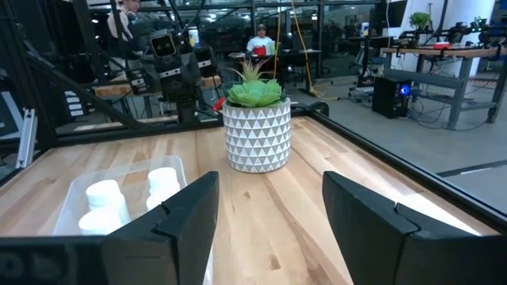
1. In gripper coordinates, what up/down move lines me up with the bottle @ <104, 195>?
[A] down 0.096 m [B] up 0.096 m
[A] down 0.096 m
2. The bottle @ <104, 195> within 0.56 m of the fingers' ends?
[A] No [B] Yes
[B] Yes
